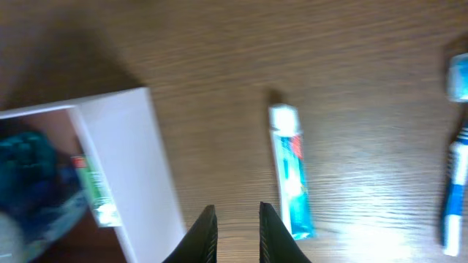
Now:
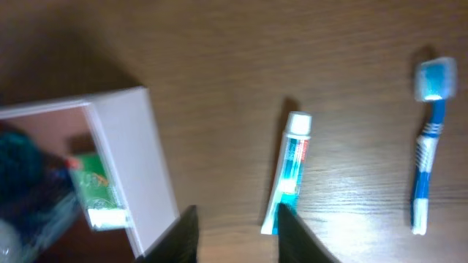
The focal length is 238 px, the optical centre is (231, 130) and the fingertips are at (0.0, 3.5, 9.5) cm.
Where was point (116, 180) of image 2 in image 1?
[104, 183]
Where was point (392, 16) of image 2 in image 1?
[420, 1]
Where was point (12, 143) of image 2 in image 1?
[29, 140]
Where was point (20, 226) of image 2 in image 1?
[25, 222]
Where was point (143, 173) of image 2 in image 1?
[139, 174]
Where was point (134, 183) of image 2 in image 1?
[126, 185]
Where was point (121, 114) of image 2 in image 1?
[112, 116]
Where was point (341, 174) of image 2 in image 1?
[356, 183]
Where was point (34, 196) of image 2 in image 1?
[45, 192]
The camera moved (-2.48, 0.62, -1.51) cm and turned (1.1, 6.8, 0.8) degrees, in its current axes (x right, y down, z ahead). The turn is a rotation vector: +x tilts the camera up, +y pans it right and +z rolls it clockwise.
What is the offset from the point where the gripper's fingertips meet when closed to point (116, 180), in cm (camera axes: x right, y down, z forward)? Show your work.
Match in image 1: (104, 183)
Lens distortion: small
With the camera's turn undone = (104, 183) rotated by (-1.1, -6.8, -0.8) degrees = (65, 194)
Disparity in x = 65 - 116 = -51 px
Pixels from centre = 65 - 231 = -166 px
Depth = (focal length · move right - pixels from centre · move ahead) / disparity = (238 · (-2.48) - (-166) · (-1.51)) / (-51) = (-590.24 - 250.66) / (-51) = -840.9 / (-51) = 16.5 cm
Right of the camera = (x - centre x) · depth / focal length = (116 - 231) · 16.5 / 238 = -8.0 cm
Down from the camera = (y - centre y) · depth / focal length = (180 - 130) · 16.5 / 238 = 3.5 cm
From the fingertips = (right, down, depth) - fingertips = (-8.0, 3.5, 16.5) - (0.0, 3.5, 9.5) = (-8.0, 0.0, 7.0) cm
Is that point where the fingertips would close? no
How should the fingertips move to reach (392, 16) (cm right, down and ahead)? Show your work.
Match in image 1: (420, 1)
Lens distortion: small
With the camera's turn undone = (420, 1) rotated by (-1.1, -6.8, -0.8) degrees = (375, 15)
Disparity in x = 375 - 392 = -17 px
Pixels from centre = 375 - 231 = 144 px
Depth = (focal length · move right - pixels from centre · move ahead) / disparity = (238 · (-2.48) - 144 · (-1.51)) / (-17) = (-590.24 - (-217.44)) / (-17) = -372.8 / (-17) = 21.9 cm
Right of the camera ≈ 15.0 cm
Down from the camera ≈ -10.7 cm
From the fingertips = (right, down, depth) - fingertips = (15.0, -10.7, 21.9) - (0.0, 3.5, 9.5) = (15.0, -14.2, 12.4) cm
Is that point where the fingertips would close? no
